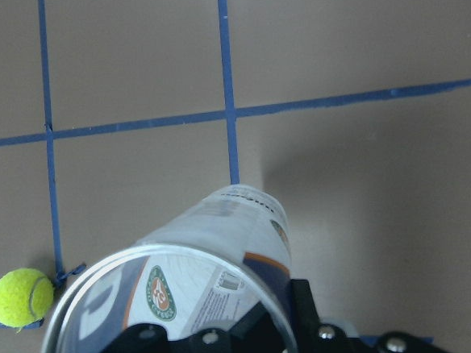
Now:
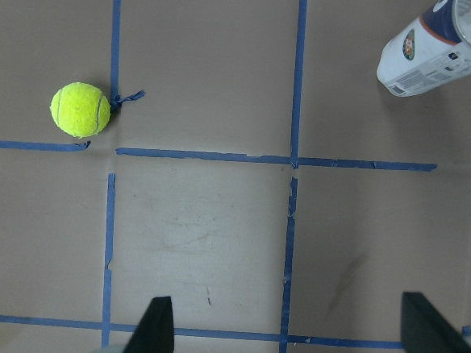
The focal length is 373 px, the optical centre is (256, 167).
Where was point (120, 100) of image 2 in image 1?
[63, 276]
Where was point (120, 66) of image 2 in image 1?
[61, 239]
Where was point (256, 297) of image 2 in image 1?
out of view
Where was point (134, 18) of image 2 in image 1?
[68, 188]
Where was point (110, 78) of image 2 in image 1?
[54, 252]
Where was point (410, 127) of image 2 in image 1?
[387, 289]
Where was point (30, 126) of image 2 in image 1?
out of view
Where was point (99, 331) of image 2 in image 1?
out of view
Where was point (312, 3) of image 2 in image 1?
[243, 148]
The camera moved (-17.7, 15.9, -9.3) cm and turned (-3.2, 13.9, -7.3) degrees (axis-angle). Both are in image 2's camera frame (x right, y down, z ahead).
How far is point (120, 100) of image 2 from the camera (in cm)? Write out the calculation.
Same point in image 1: (63, 276)
Lens distortion: small
With the camera's turn undone = (63, 276) rotated by (3.2, -13.9, 7.3) degrees = (-81, 236)
Disparity in x = -81 - 120 = -201 px
Pixels from centre = -81 - 256 = -337 px
Depth = (focal length * move right - pixels from centre * move ahead) / disparity = (373 * (-17.7) - (-337) * (-9.3)) / (-201) = (-6602.1 - 3134.1) / (-201) = -9736.2 / (-201) = 48.4 cm
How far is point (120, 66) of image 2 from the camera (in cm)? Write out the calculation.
Same point in image 1: (61, 239)
Lens distortion: small
With the camera's turn undone = (61, 239) rotated by (3.2, -13.9, 7.3) degrees = (-80, 193)
Disparity in x = -80 - 120 = -200 px
Pixels from centre = -80 - 256 = -336 px
Depth = (focal length * move right - pixels from centre * move ahead) / disparity = (373 * (-17.7) - (-336) * (-9.3)) / (-200) = (-6602.1 - 3124.8) / (-200) = -9726.9 / (-200) = 48.6 cm
